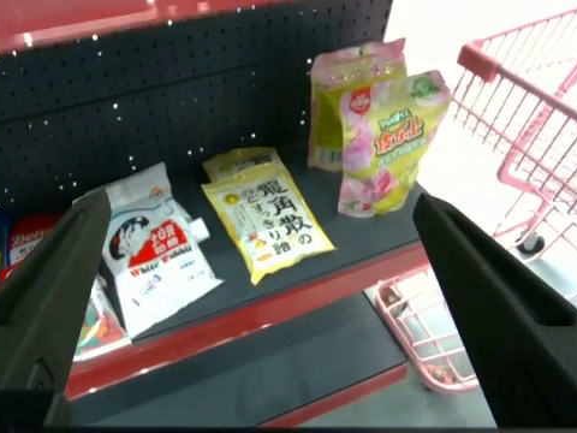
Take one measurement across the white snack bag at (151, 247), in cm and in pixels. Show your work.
True size ≈ 12.6 cm
Edge pixels: (108, 266), (194, 230)
Size in the image = √((194 - 108)² + (266 - 230)²) = 93 px
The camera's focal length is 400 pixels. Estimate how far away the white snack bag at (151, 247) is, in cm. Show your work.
Distance = focal length · true size / size in the image = 400 · 12.6 / 93 = 54.2 cm
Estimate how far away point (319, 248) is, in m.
0.561
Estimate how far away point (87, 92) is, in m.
0.539
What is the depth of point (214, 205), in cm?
60.5
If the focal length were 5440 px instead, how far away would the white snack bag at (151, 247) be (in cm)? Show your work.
Distance = focal length · true size / size in the image = 5440 · 12.6 / 93 = 737.0 cm
